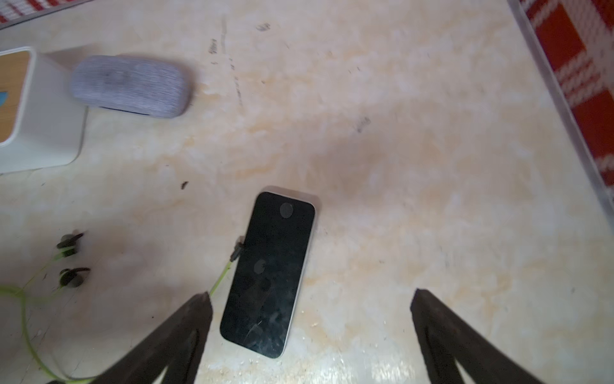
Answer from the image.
From the image, the width of the phone is estimated at 7 cm.
